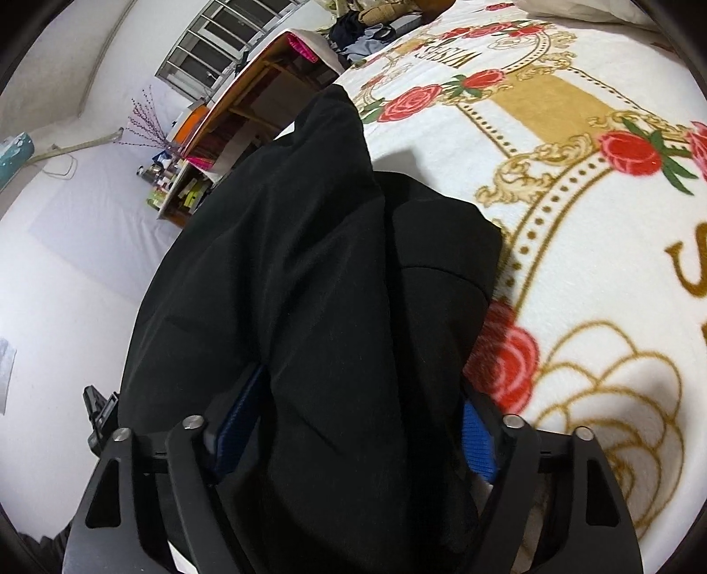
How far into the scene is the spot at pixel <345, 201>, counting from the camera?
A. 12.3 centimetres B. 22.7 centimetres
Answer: A
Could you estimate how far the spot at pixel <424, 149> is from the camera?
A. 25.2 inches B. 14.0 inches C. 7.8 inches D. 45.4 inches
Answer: C
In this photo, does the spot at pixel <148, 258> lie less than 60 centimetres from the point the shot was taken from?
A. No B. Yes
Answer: A
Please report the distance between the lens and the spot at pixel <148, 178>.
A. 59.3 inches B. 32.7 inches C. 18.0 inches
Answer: A
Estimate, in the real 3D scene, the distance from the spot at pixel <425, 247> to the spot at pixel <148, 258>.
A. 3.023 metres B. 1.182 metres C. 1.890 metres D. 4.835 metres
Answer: C
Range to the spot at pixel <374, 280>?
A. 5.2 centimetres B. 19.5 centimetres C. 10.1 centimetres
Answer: C
